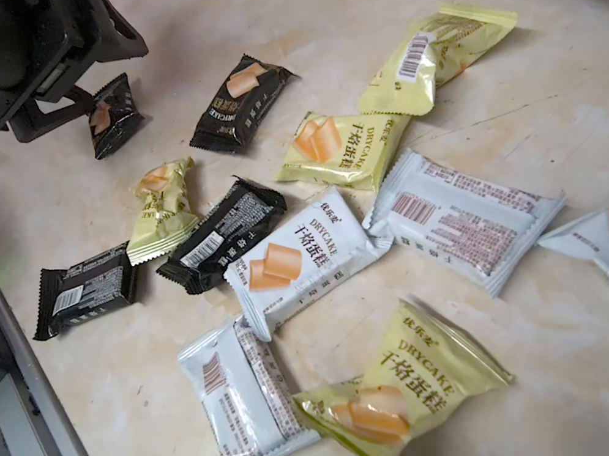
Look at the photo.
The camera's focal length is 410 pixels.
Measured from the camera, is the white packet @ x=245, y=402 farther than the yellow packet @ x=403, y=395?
yes
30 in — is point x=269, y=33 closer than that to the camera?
yes
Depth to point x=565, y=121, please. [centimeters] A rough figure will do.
Maybe 23 cm.
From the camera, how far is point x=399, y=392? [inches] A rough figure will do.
Approximately 6 in.
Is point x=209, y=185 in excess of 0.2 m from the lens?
yes
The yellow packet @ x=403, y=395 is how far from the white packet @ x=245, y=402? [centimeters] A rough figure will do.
They're about 8 cm apart.
